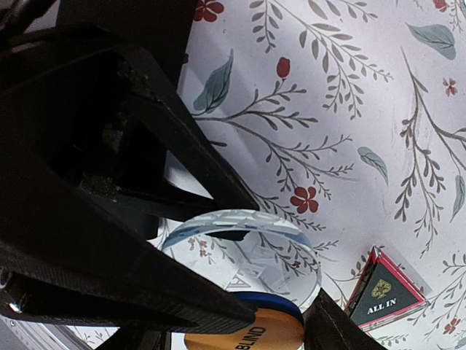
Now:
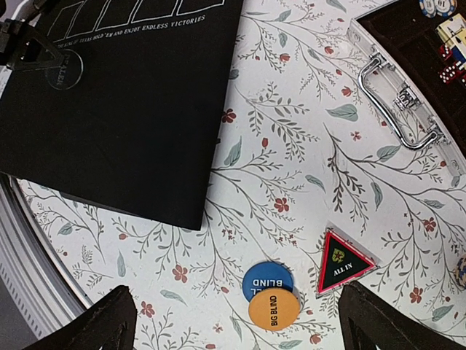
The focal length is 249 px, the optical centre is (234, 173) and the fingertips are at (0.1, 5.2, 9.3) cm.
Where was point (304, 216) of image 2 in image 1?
[343, 223]
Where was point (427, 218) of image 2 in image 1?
out of view
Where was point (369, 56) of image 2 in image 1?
out of view
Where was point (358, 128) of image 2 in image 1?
[455, 74]
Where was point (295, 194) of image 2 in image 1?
[335, 182]
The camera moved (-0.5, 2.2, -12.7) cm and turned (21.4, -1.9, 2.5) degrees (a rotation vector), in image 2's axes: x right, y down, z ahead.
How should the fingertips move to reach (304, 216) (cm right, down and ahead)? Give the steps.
Match in image 1: (343, 223)
Lens distortion: large, but it has little effect on this depth
Without the rotation = (343, 223) rotated by (-21.4, 1.9, -2.5) degrees = (377, 329)
Disparity in y = 329 − 216 = 113 px
Pixels from centre = 329 − 173 = 156 px
Depth = (focal length × move down − pixels from centre × move ahead) / disparity = (249 × 2.2 − 156 × (-12.7)) / 113 = (547.8 − (-1981.2)) / 113 = 2529 / 113 = 22.4 cm
Right of the camera ≈ 6.6 cm
Down from the camera ≈ 4.0 cm
From the fingertips = (right, down, depth) − fingertips = (6.6, 4.0, 22.4) − (0.1, 5.2, 9.3) = (6.5, -1.2, 13.1) cm
Between the fingers? no
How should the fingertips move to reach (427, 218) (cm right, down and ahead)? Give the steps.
Match in image 1: out of view, so can't triangulate
Estimated depth ≈ 20.0 cm
Right of the camera ≈ 20.0 cm
Down from the camera ≈ 4.7 cm
From the fingertips = (right, down, depth) − fingertips = (20.0, 4.7, 20.0) − (0.1, 5.2, 9.3) = (19.9, -0.5, 10.7) cm
Between the fingers? no
